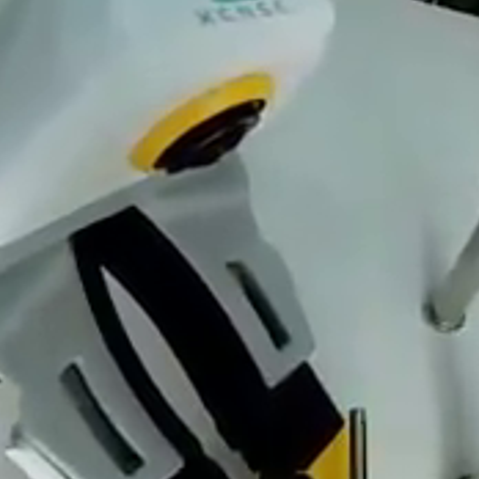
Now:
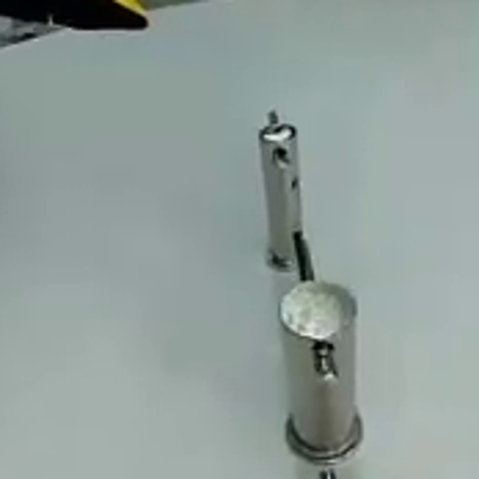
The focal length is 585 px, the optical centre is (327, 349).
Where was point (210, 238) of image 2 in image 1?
[357, 266]
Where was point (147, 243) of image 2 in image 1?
[289, 251]
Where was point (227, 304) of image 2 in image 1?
[374, 347]
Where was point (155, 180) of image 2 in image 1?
[296, 178]
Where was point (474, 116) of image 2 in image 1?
out of view
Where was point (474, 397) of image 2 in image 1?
out of view
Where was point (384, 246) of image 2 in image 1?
out of view
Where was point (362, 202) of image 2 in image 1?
out of view
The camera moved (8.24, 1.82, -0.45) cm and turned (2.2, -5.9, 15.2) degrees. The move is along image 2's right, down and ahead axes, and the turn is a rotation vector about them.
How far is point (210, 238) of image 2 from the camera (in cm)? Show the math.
In image 1: (357, 266)
Lens distortion: small
With the camera's turn undone = (357, 266) rotated by (-2.2, 5.9, -15.2) degrees = (397, 275)
Disparity in x = 397 - 210 = 187 px
Pixels from centre = 397 - 327 = 70 px
Depth = (focal length · move right - pixels from centre · move ahead) / disparity = (585 · 8.24 - 70 · (-0.45)) / 187 = (4820.4 - (-31.5)) / 187 = 4851.9 / 187 = 25.9 cm
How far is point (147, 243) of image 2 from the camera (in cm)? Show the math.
In image 1: (289, 251)
Lens distortion: too large to triangulate
Depth ≈ 25.6 cm
